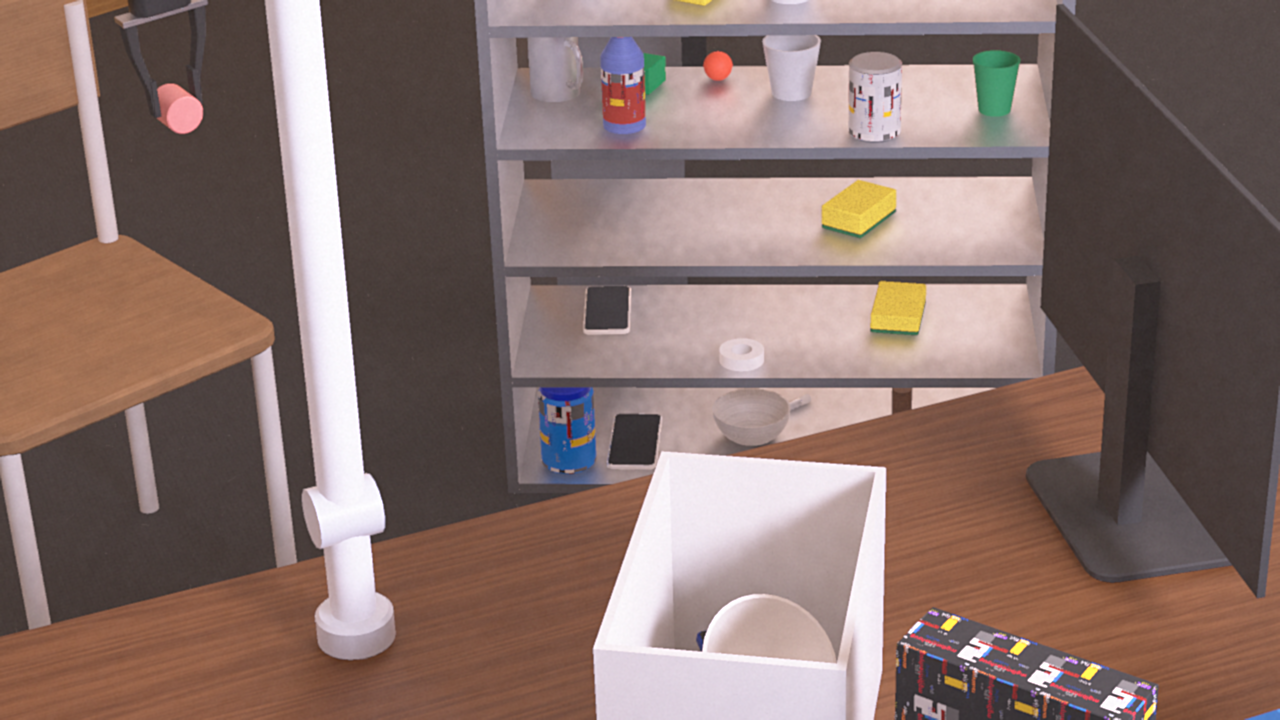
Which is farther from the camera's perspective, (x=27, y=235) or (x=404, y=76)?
(x=404, y=76)

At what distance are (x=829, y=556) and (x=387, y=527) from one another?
159.9 centimetres

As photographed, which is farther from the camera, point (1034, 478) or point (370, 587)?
point (1034, 478)

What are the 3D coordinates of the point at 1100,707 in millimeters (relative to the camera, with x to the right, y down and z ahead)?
(334, 252, 1813)

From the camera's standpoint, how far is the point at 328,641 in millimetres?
2334

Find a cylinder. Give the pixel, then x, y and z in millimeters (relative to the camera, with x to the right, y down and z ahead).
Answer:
(179, 109), at (-468, -255, 2539)

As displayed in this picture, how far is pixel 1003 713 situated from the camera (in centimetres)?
185.8

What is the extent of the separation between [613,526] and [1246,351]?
2.227 feet

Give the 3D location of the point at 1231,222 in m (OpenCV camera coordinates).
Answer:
(0.515, -0.120, 2.174)

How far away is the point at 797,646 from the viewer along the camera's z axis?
2167 millimetres

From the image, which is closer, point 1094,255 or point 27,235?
point 1094,255

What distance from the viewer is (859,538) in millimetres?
2224

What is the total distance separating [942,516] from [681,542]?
37.3 cm

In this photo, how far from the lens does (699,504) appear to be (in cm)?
223.8

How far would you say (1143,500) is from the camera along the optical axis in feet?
8.259

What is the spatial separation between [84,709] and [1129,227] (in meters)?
1.088

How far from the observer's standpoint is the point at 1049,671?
6.078 ft

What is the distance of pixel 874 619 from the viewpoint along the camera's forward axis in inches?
85.76
